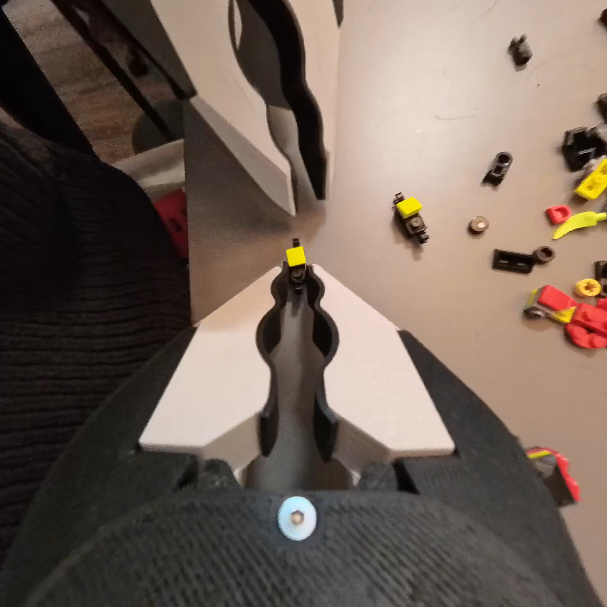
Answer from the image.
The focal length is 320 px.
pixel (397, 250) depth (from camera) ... 156 millimetres
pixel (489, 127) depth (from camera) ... 160 millimetres
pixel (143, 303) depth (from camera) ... 152 millimetres
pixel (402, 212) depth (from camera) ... 148 millimetres
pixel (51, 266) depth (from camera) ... 132 millimetres
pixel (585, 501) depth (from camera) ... 129 millimetres
